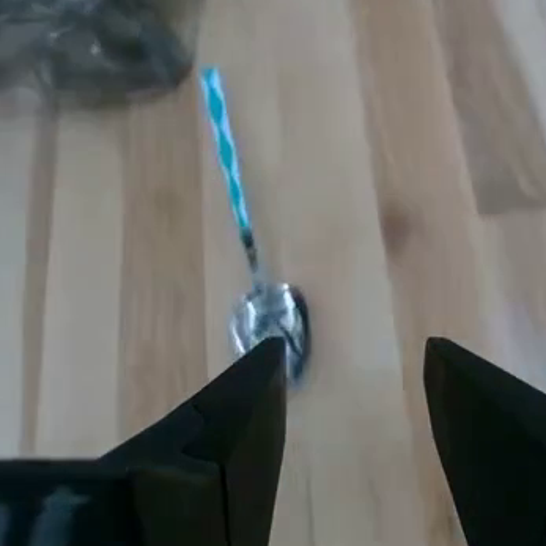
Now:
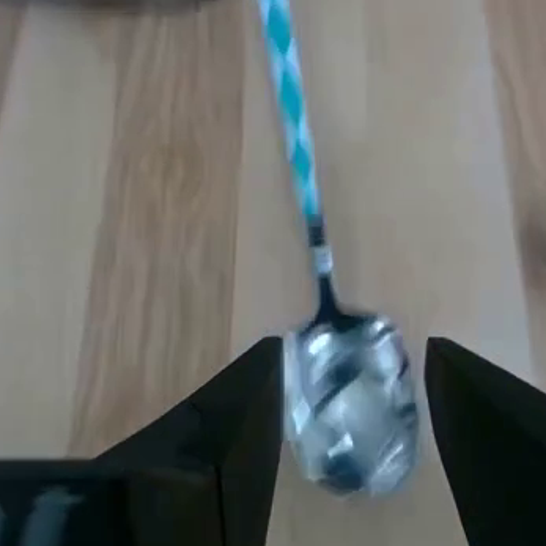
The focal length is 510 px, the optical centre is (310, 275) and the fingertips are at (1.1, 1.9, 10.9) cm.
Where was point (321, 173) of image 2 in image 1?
[249, 199]
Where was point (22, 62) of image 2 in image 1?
[62, 156]
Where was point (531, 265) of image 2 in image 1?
[389, 240]
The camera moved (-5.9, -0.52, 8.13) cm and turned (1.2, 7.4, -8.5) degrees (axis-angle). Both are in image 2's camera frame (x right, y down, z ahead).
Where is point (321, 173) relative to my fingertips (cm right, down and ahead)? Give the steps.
Match in image 1: (249, 199)
Lens distortion: small
With the camera's turn undone = (249, 199) rotated by (-1.2, -7.4, 8.5) degrees = (193, 195)
Parallax in x = 193 - 321 = -128 px
Pixels from centre = 193 - 310 = -117 px
Depth = (focal length * move right - pixels from centre * move ahead) / parallax = (510 * (-5.9) - (-117) * 8.13) / (-128) = (-3009 - (-951.21)) / (-128) = -2057.79 / (-128) = 16.1 cm
Right of the camera = (x - centre x) * depth / focal length = (321 - 310) * 16.1 / 510 = 0.3 cm
Down from the camera = (y - centre y) * depth / focal length = (173 - 275) * 16.1 / 510 = -3.2 cm
From the fingertips = (right, down, depth) - fingertips = (0.3, -3.2, 16.1) - (1.1, 1.9, 10.9) = (-0.8, -5.1, 5.2) cm
Between the fingers? no
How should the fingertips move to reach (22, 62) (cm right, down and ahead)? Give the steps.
Match in image 1: (62, 156)
Lens distortion: small
With the camera's turn undone = (62, 156) rotated by (-1.2, -7.4, 8.5) degrees = (-2, 116)
Parallax in y = 116 - 62 = 54 px
Pixels from centre = 116 - 275 = -159 px
Depth = (focal length * move down - pixels from centre * move ahead) / parallax = (510 * (-0.52) - (-159) * 8.13) / 54 = (-265.2 - (-1292.67)) / 54 = 1027.47 / 54 = 19.0 cm
Right of the camera: about -10.9 cm
Down from the camera: about -8.0 cm
From the fingertips = (right, down, depth) - fingertips = (-10.9, -8.0, 19.0) - (1.1, 1.9, 10.9) = (-12.0, -9.9, 8.1) cm
Between the fingers? no
